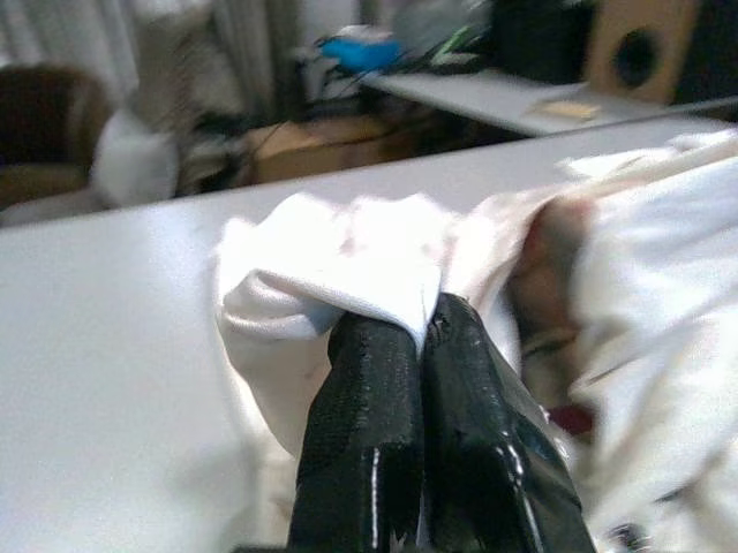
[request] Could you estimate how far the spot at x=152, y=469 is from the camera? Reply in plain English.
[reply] The z-distance from the camera to the spot at x=152, y=469 is 25.8cm.
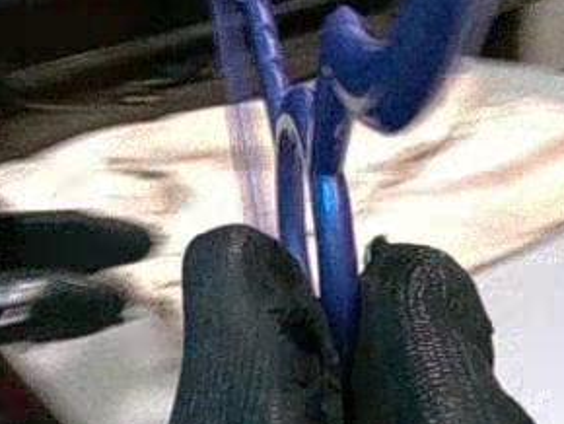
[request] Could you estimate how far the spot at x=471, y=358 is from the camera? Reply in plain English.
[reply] The z-distance from the camera to the spot at x=471, y=358 is 7.3cm.
